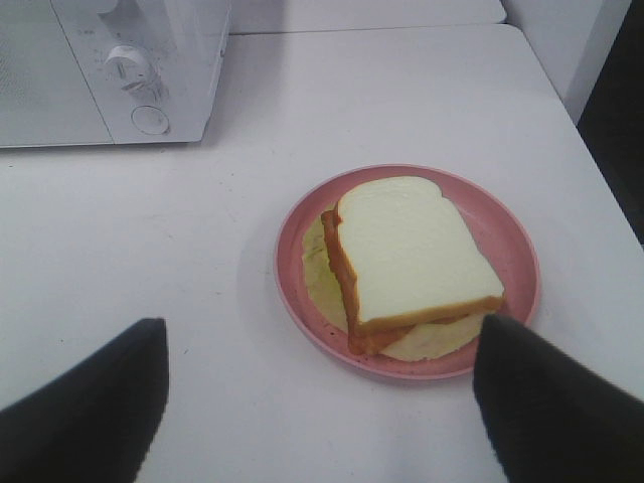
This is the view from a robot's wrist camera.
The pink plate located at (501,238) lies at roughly 43 centimeters from the camera.
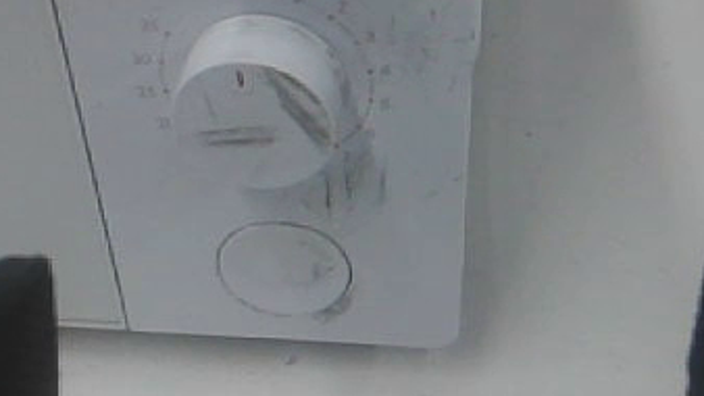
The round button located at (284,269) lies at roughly 27 centimeters from the camera.
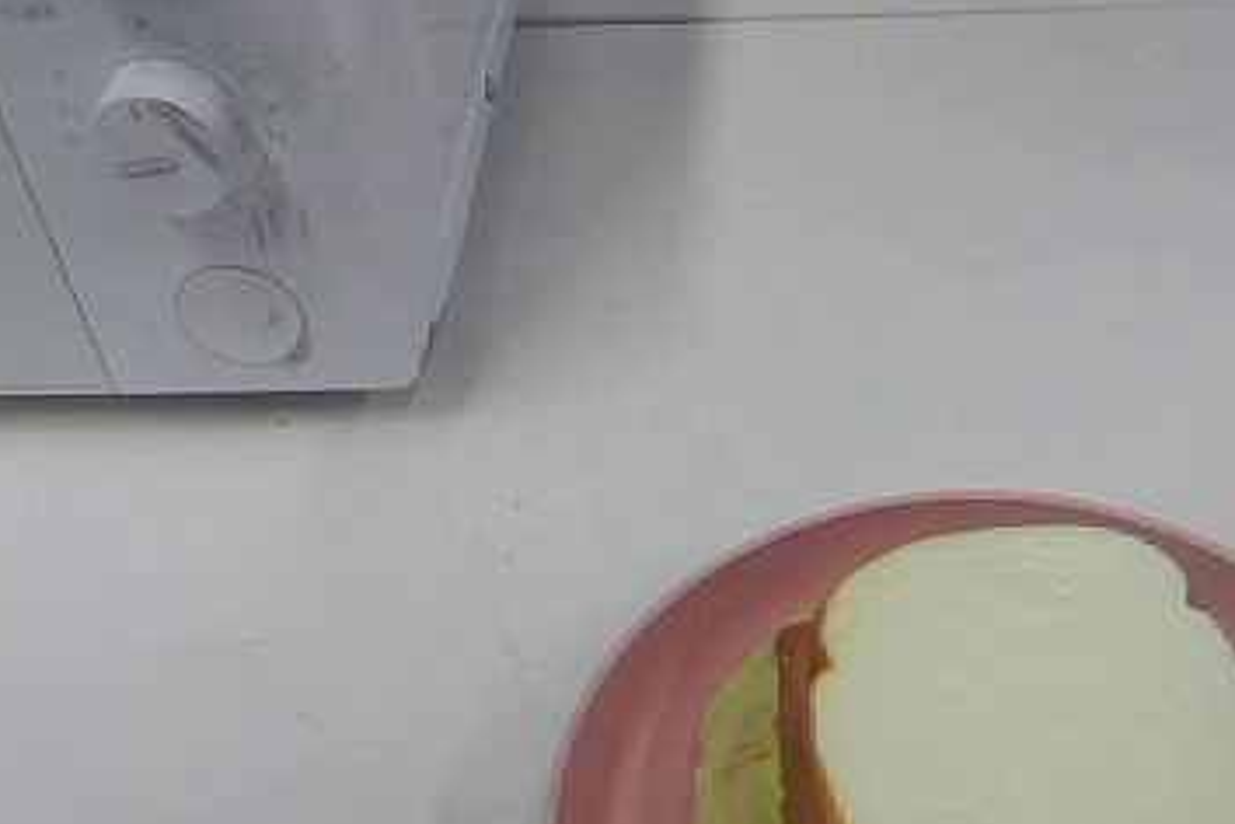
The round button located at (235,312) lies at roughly 51 centimeters from the camera.
